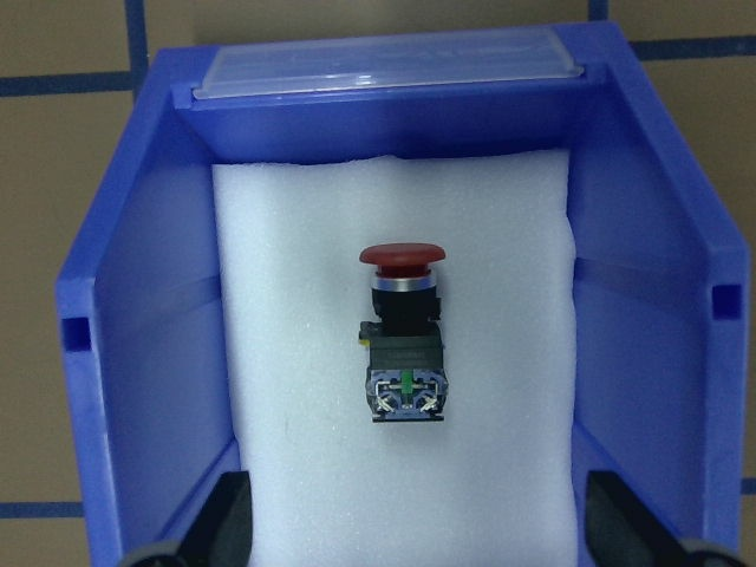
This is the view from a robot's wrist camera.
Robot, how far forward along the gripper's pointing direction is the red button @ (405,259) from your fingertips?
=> Approximately 7.5 centimeters.
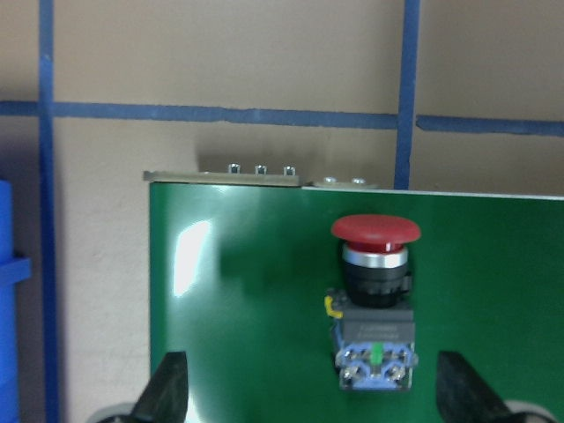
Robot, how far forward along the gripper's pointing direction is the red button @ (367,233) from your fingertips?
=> Approximately 4.8 centimeters.
